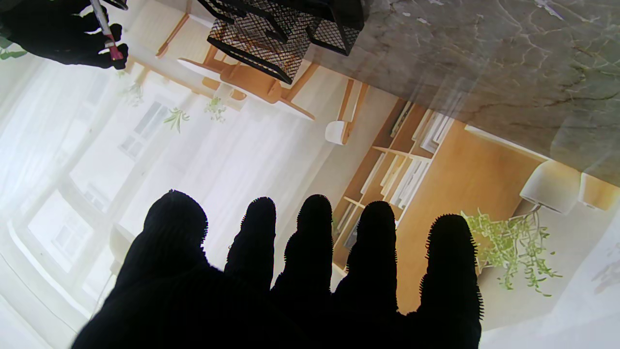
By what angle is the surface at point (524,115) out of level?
0°

